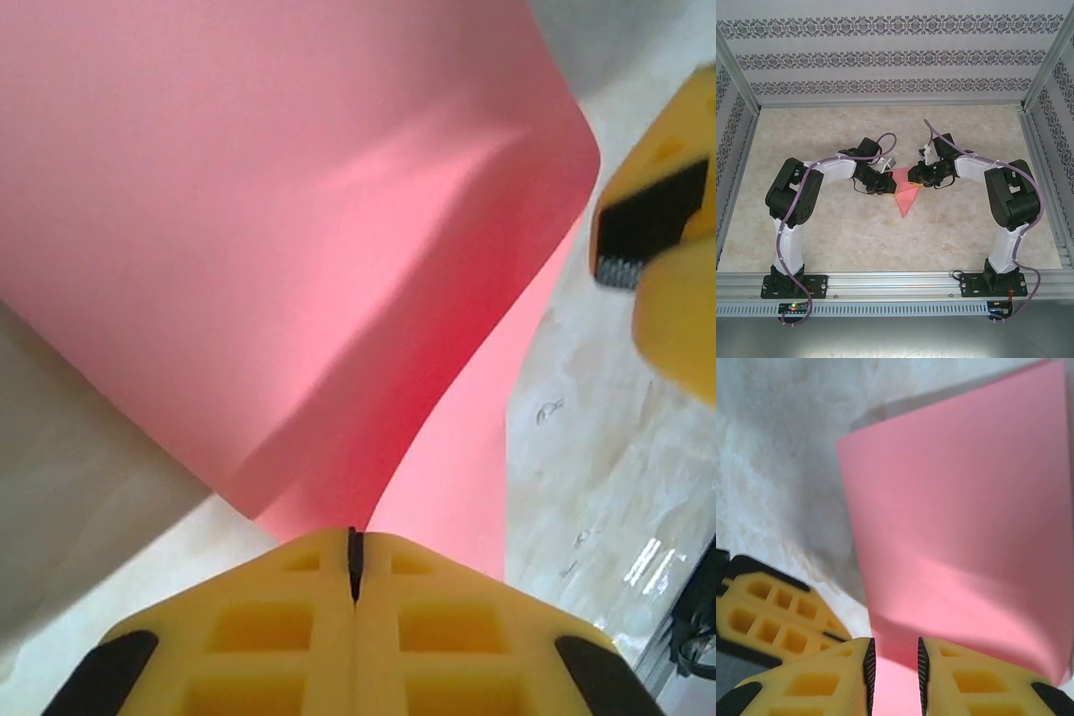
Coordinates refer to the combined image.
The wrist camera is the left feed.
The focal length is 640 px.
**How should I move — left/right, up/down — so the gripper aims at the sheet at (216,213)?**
Shift 2 centimetres to the left and 5 centimetres up.

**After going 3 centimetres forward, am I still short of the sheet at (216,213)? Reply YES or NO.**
NO

